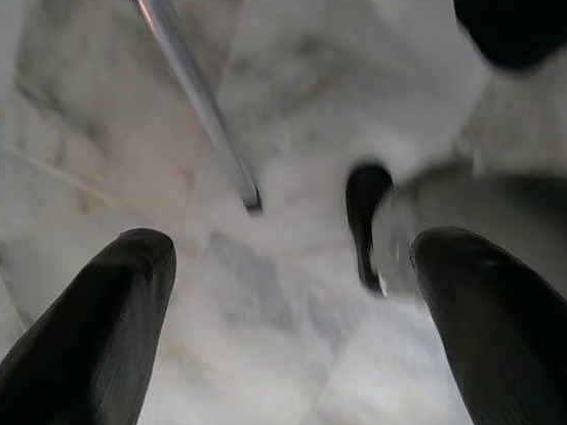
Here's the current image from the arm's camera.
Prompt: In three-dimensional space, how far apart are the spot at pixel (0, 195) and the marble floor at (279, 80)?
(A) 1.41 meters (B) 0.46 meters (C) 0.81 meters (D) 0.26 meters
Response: B

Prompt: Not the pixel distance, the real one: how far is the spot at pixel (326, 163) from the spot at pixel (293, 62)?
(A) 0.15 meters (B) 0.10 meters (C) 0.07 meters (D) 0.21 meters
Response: A

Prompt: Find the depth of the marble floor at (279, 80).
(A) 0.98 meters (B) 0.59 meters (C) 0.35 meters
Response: B

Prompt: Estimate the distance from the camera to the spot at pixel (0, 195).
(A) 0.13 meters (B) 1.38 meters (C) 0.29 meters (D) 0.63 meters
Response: D

